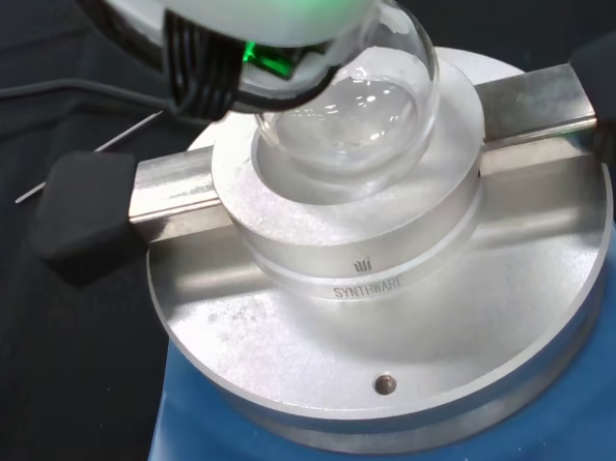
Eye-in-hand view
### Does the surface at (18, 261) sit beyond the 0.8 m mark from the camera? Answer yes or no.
no

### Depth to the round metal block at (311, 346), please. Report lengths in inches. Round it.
7 in

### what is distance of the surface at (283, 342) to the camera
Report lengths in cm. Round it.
17 cm

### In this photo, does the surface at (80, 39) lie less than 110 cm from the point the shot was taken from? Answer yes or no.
yes

